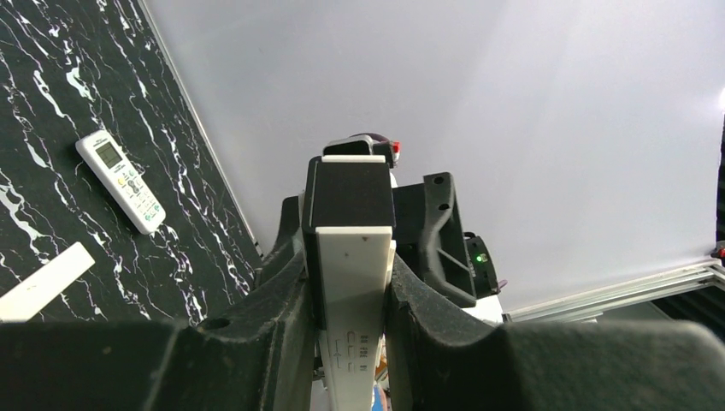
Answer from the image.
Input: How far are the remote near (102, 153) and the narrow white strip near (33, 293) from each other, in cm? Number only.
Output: 17.1
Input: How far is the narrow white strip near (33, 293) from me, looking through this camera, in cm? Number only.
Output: 32.4
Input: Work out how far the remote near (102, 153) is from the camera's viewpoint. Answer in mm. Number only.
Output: 424
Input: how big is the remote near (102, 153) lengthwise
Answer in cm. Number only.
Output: 13.1
